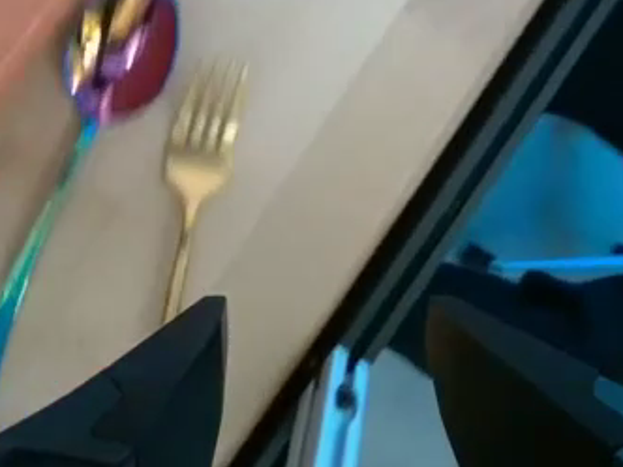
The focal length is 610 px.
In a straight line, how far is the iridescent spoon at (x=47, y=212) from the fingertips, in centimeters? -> 14.1
